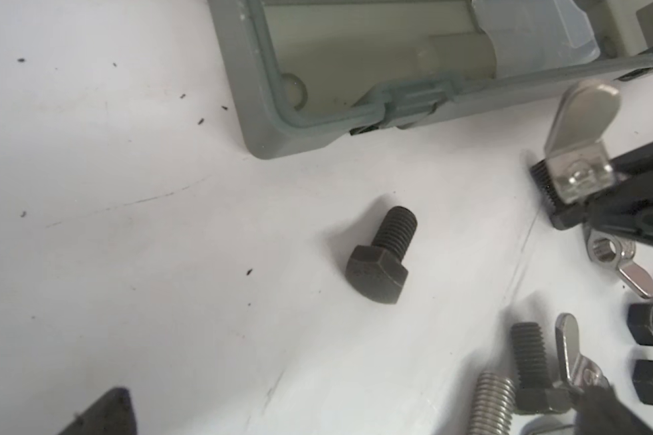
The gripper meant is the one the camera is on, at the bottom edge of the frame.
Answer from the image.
* **end effector lateral offset to the silver wing nut located at (580, 137):** 3 inches right
* **TCP lateral offset to the box located at (265, 81):** 1 inch left
* **Up or down in image to aim the jaws at the silver wing nut located at (580, 137):** Up
